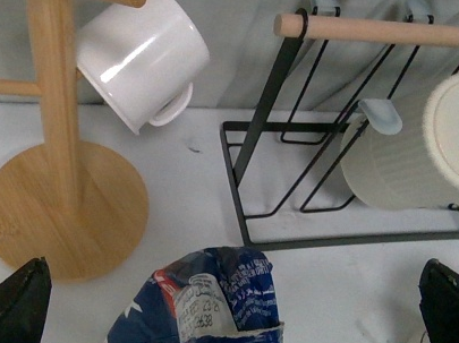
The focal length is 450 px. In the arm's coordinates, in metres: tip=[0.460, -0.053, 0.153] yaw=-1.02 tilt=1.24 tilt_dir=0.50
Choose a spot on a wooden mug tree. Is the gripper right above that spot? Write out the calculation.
Wooden mug tree: pixel (58, 93)
Where the gripper would land: (197, 318)
Error right in the image ~ -0.065 m
Error up in the image ~ 0.139 m
Image right, in the arm's axes = (cos(yaw), sin(yaw)) = (cos(-1.02), sin(-1.02)) = (0.523, -0.852)
Image up, in the arm's axes = (-sin(yaw), cos(yaw)) = (0.852, 0.523)
Move = error right * image right + error up * image up = -0.065 * (0.523, -0.852) + 0.139 * (0.852, 0.523) = (0.084, 0.128) m
New position = tip + move = (0.460, -0.053) + (0.084, 0.128) = (0.544, 0.075) m
Distance to move = sqrt(0.084**2 + 0.128**2) = 0.153 m
Lined up (within 0.02 m)? 0.153 >= 0.02, so no
